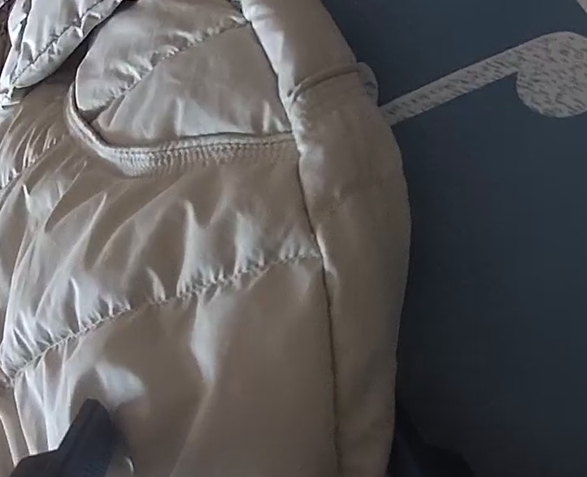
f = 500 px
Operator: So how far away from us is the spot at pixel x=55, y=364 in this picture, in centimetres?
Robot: 13.6 cm.
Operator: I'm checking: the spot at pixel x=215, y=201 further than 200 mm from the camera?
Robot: No.
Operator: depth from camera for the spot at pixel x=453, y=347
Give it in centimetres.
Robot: 12.1 cm.
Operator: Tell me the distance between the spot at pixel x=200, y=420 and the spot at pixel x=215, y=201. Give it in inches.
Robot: 2.3 in.
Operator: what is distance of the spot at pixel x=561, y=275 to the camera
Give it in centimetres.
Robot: 11.3 cm.
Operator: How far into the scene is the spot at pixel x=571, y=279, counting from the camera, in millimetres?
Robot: 111 mm.
